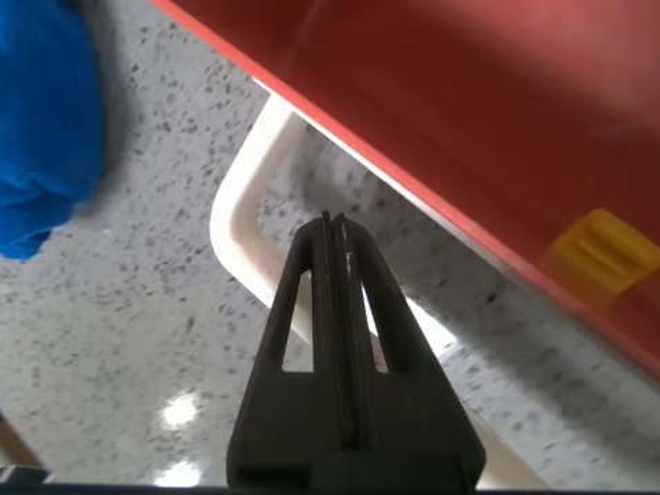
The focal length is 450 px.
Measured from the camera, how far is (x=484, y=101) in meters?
0.131

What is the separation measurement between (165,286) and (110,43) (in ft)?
0.323

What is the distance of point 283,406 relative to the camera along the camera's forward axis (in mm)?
76

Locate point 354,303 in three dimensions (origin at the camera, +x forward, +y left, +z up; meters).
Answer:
(0.097, -0.005, -0.012)

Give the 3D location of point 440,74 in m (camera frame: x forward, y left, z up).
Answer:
(0.131, -0.031, 0.050)

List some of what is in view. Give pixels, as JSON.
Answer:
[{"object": "handle bar", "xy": [250, 206]}]

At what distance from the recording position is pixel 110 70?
170mm

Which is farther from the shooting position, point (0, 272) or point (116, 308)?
point (0, 272)

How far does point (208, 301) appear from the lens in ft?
0.581

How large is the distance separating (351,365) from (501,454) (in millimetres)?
88

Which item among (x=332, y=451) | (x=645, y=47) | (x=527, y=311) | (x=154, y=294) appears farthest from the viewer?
(x=154, y=294)

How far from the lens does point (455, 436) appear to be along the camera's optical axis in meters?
0.074

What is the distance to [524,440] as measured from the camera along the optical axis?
0.145m

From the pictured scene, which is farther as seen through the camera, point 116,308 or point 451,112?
point 116,308

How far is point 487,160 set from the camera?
0.432ft

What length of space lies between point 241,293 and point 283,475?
10.8 cm

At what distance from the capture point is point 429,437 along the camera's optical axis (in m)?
0.072

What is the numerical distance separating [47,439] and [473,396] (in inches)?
9.22
